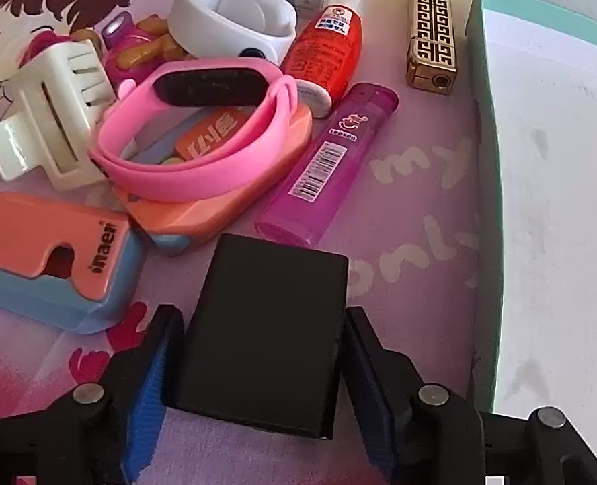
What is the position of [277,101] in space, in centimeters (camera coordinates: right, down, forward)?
(-0.6, -4.1, 11.7)

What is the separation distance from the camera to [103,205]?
14.1 centimetres

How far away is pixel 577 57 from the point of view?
16.2 cm

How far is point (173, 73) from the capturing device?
125 mm

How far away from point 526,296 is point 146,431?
4.82 inches

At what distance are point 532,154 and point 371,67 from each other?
0.258ft

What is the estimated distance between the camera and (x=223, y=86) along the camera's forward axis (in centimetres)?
12.6

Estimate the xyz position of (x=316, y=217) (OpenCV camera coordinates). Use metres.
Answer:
(0.006, -0.007, 0.123)

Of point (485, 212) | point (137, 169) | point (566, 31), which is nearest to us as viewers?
point (137, 169)

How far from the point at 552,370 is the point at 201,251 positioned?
128mm

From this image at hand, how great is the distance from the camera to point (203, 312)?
0.104 meters

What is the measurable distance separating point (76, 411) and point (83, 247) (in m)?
0.061

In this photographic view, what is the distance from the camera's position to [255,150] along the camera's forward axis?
0.368ft

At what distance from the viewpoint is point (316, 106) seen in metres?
0.152

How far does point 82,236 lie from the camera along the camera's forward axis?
11.8 centimetres

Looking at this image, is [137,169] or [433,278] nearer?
[137,169]

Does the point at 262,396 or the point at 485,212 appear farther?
the point at 485,212

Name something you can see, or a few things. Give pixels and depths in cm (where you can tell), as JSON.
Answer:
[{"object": "translucent magenta lighter", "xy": [327, 163], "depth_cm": 13.2}, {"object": "shallow teal-rimmed white tray", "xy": [483, 163]}, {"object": "smooth pink wristband", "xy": [194, 142], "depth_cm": 13.3}, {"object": "matte black rectangular box", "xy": [266, 331], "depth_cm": 10.3}]
